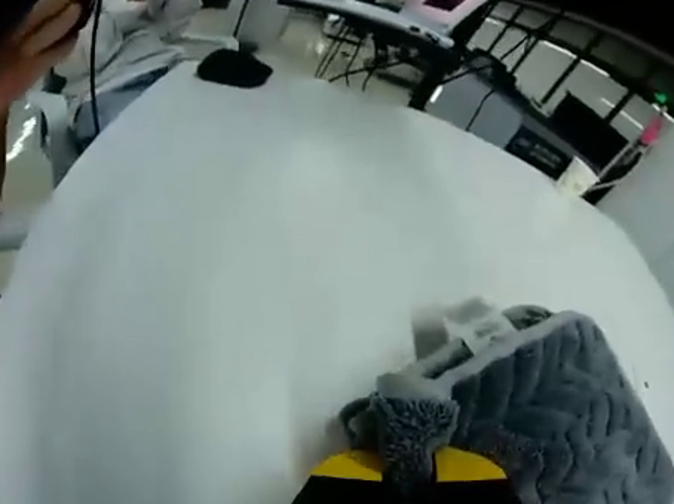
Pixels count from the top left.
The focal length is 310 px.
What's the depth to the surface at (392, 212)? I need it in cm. 24.5 cm.
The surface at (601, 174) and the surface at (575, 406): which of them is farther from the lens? The surface at (601, 174).
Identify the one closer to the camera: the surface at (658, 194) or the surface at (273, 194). The surface at (273, 194).
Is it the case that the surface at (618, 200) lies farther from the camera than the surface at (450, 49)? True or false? True.
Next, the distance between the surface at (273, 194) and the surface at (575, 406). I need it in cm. 22.4 cm.
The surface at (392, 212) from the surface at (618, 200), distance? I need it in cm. 267.1 cm.
